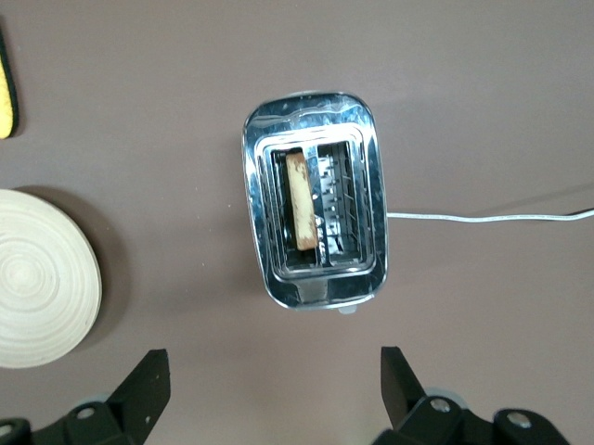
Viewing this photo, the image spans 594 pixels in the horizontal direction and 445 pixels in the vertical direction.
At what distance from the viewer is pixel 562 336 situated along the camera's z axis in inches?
24.26

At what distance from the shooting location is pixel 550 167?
0.569 metres

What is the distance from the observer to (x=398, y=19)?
53.5 cm

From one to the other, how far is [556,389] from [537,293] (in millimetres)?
187

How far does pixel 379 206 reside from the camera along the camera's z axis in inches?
16.05

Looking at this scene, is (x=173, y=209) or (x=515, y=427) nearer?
(x=515, y=427)

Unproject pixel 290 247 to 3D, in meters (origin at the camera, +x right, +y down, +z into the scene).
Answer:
(-0.011, 0.028, 0.434)

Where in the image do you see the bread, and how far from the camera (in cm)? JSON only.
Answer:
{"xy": [299, 200], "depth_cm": 41.7}

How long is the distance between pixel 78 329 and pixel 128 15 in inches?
20.12

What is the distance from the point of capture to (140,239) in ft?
1.971

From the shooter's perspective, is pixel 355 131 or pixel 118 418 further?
pixel 355 131

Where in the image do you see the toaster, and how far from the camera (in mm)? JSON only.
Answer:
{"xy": [316, 278], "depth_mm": 418}

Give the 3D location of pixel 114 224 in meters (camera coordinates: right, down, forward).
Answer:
(-0.309, 0.001, 0.598)

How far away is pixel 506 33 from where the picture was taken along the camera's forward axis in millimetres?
537

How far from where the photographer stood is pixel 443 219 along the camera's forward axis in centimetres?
58.5

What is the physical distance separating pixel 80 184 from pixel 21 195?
8.2cm

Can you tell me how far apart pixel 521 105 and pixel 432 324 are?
38.1 cm

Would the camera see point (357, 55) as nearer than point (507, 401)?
Yes

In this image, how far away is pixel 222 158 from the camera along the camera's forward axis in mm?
574
